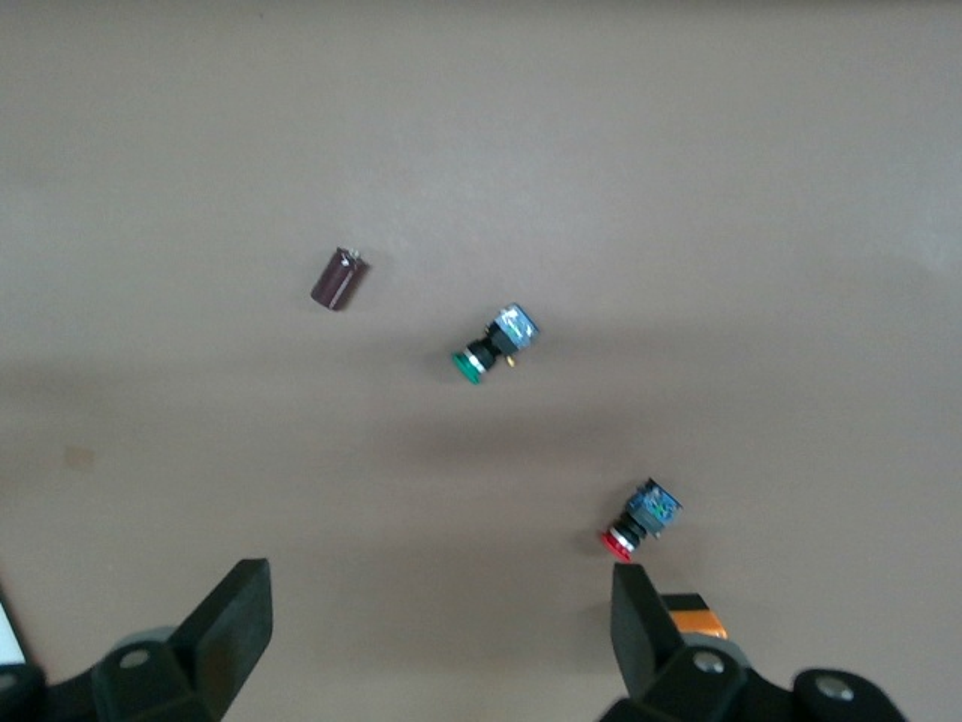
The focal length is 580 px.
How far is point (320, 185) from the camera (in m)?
0.52
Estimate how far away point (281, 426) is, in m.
0.56
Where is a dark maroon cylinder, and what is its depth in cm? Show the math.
Location: (346, 269)
Endpoints: (323, 306), (356, 252)
Size in the image = √((356 − 323)² + (306 − 252)²) = 63 px
Real size ≈ 5.6 cm
Distance = focal length × real size / size in the image = 580 × 5.6 / 63 = 51.6 cm
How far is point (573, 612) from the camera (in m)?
0.59
